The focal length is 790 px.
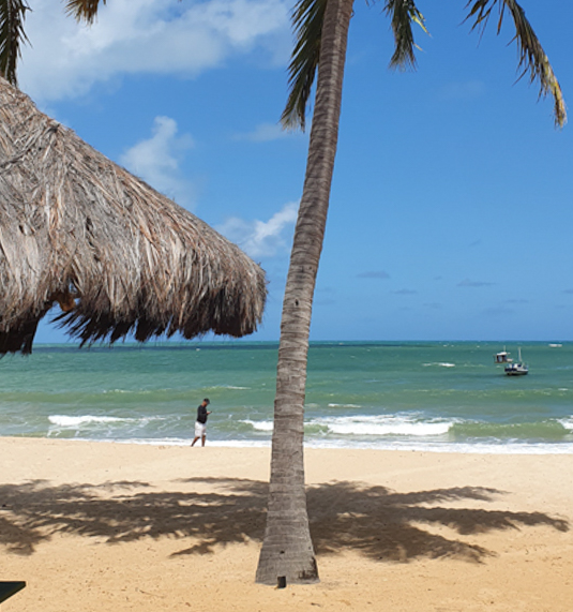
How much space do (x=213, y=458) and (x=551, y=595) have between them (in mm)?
10113

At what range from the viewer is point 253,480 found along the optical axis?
12977mm

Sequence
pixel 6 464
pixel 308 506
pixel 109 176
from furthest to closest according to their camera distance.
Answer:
pixel 6 464 > pixel 308 506 > pixel 109 176

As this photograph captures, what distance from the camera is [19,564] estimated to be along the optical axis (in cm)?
776

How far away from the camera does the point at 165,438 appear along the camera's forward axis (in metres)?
23.2

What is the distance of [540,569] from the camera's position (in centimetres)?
771

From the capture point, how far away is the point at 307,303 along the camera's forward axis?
7296mm

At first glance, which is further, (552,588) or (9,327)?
(552,588)

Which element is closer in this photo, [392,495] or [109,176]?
[109,176]

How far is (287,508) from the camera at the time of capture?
7234 millimetres

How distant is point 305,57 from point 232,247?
21.2 ft

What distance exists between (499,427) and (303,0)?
17971 mm

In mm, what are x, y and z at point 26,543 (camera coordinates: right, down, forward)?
(-2717, 2465, 8528)

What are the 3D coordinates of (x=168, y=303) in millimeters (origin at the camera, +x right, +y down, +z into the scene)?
(-485, -12, 3272)

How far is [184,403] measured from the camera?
34.5 meters

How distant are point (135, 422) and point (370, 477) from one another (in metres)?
16.1

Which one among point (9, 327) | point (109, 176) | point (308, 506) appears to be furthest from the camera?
point (308, 506)

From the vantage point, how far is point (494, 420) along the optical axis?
26.9 meters

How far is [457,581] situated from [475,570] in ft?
1.39

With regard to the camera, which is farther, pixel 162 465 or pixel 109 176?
pixel 162 465

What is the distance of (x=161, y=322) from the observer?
3313 mm

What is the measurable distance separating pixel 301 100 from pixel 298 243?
11.6 ft

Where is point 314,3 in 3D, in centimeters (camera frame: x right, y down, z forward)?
(33, -362, 924)
